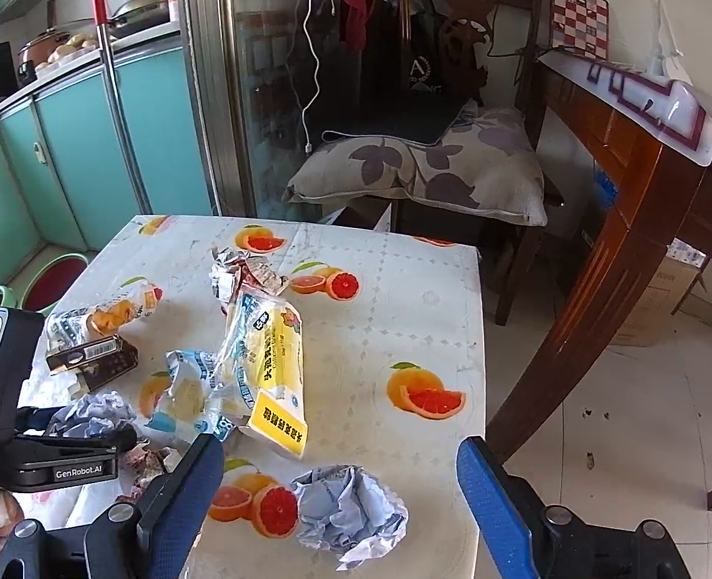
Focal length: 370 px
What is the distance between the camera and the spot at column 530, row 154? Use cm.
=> 65.5 cm.
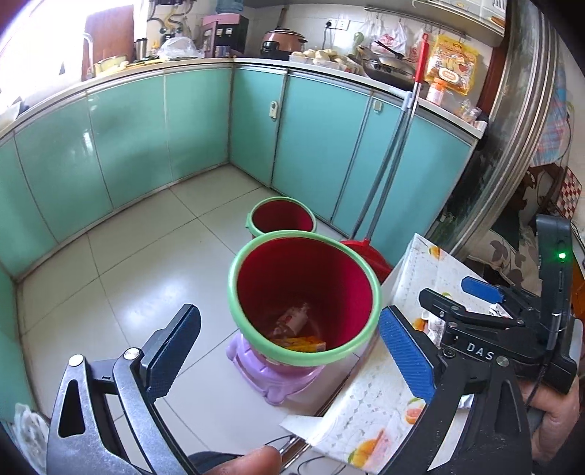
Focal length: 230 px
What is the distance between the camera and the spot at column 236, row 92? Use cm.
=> 109.3 cm.
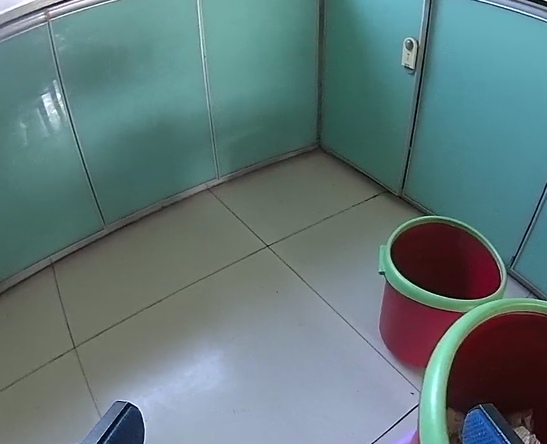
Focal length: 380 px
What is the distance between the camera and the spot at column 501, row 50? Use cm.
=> 71.3 cm.
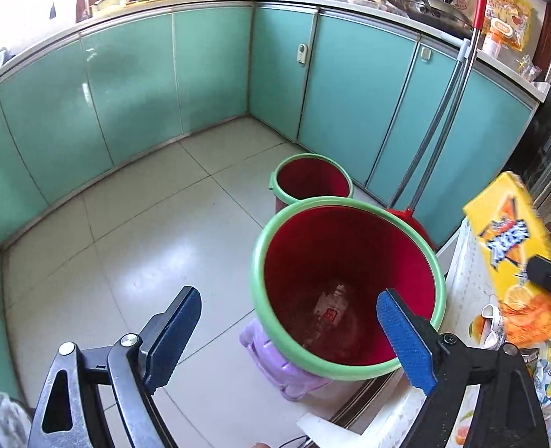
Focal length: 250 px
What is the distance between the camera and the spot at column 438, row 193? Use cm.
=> 74.1 cm.
